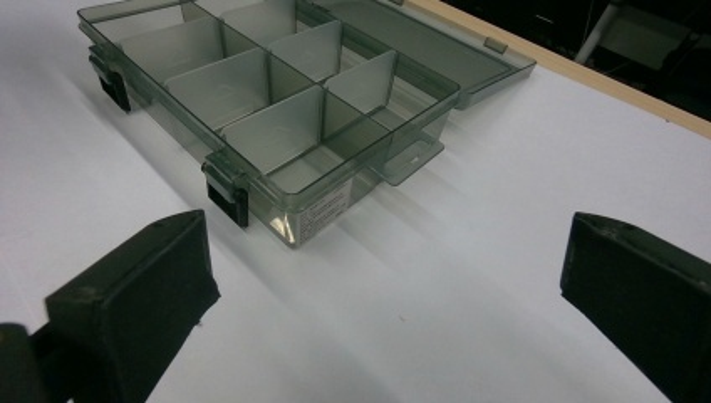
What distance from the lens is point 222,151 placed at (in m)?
0.159

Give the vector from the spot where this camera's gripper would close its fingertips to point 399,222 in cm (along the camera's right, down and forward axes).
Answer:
(1.5, 0.5, 8.1)

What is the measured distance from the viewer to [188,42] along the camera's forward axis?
226 millimetres

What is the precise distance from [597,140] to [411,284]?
192 mm

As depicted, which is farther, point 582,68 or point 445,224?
point 582,68

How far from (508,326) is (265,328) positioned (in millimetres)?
106

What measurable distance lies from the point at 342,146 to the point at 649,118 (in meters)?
0.254

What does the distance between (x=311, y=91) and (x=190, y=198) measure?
83 millimetres

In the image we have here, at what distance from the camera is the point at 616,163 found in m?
0.246

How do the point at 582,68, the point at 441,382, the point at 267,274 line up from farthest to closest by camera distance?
the point at 582,68 > the point at 267,274 > the point at 441,382

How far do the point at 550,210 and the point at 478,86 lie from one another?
0.104m

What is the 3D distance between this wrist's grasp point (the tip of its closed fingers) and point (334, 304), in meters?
0.063

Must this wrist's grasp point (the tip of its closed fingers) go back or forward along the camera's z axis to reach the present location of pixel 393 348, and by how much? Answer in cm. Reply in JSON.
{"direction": "forward", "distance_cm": 3.8}

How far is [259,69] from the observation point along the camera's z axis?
21.6cm

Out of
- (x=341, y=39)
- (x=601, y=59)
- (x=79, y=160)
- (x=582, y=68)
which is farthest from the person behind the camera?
(x=601, y=59)

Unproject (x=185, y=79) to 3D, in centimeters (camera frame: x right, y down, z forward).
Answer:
(-8.6, -6.1, 18.4)

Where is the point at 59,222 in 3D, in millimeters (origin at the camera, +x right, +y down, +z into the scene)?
(-138, 10, 169)

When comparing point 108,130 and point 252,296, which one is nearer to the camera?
point 252,296

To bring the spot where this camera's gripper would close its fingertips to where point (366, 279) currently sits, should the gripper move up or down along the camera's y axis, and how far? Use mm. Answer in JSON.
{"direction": "down", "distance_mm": 30}

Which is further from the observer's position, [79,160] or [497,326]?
[79,160]

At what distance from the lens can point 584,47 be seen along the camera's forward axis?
1360 millimetres

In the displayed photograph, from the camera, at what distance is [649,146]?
26.1cm

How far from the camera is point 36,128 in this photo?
0.206m

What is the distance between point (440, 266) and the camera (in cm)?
17.8

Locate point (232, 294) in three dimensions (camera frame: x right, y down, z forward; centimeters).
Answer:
(-5.3, 4.0, 15.7)

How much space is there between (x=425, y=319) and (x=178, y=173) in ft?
0.484

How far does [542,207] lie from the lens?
21.2 cm
